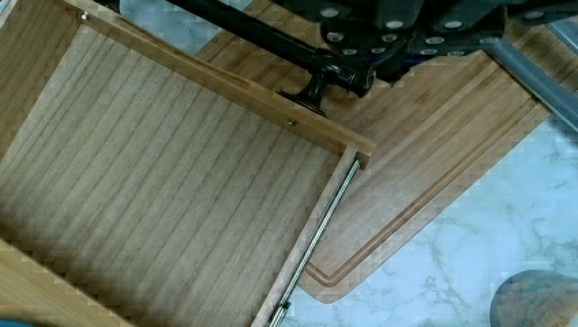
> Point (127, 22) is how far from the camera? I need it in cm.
38.3 cm
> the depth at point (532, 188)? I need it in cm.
40.5 cm
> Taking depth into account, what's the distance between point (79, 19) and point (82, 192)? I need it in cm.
18.6 cm
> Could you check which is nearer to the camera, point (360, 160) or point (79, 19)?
point (360, 160)
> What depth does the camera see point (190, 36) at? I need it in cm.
45.7 cm
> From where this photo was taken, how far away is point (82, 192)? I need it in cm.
43.8 cm
